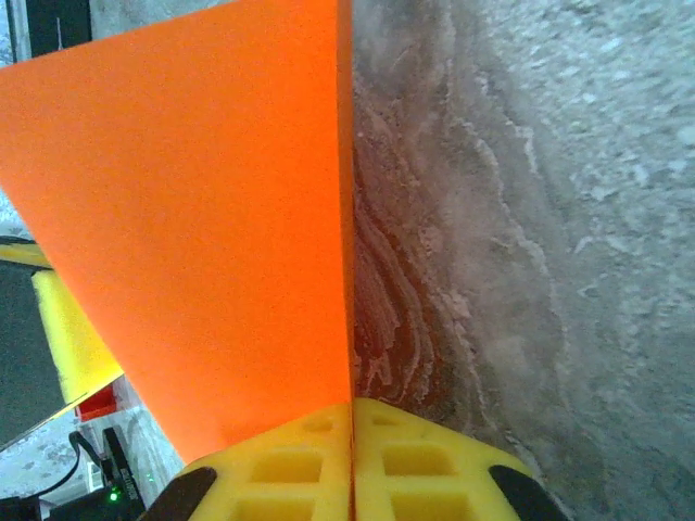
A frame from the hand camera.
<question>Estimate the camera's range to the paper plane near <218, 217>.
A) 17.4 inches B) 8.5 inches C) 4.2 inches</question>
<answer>C</answer>
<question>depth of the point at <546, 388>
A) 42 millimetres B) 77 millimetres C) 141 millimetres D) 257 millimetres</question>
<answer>B</answer>
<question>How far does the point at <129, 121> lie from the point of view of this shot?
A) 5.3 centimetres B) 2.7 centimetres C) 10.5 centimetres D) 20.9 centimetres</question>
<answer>C</answer>
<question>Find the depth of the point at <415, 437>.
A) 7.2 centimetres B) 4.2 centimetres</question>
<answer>A</answer>
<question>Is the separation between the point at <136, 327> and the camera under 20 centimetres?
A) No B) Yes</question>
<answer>B</answer>
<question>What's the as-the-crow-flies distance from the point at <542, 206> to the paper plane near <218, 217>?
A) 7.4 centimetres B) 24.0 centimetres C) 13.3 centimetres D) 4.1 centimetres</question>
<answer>A</answer>
